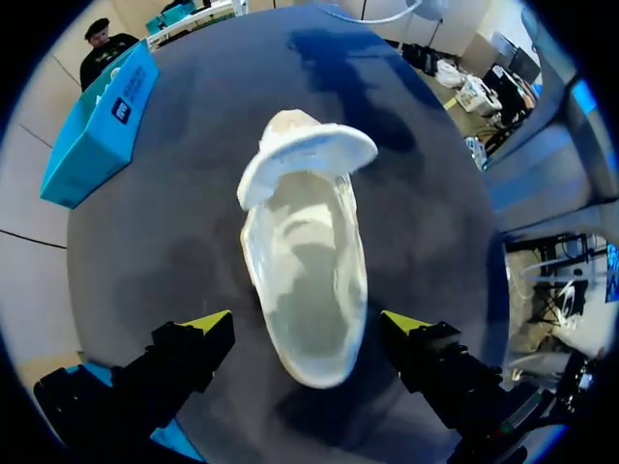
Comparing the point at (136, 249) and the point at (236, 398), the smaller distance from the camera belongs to the point at (236, 398).
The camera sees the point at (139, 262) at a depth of 9 inches.
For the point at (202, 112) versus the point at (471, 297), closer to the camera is the point at (471, 297).
